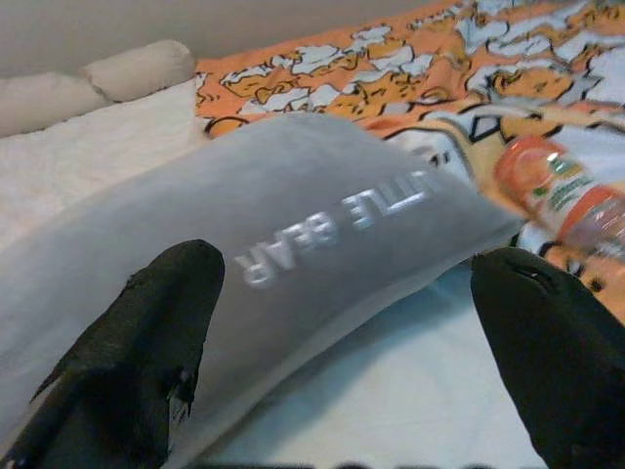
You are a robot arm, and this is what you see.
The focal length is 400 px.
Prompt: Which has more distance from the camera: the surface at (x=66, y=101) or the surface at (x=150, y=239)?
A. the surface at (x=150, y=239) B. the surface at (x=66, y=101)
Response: B. the surface at (x=66, y=101)

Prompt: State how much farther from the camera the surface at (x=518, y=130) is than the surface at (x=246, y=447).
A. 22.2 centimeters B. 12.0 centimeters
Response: B. 12.0 centimeters

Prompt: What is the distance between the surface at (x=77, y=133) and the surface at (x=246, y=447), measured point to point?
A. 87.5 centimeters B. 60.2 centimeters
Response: A. 87.5 centimeters

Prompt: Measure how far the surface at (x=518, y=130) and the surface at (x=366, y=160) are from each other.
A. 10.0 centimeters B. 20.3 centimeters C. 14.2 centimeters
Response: B. 20.3 centimeters

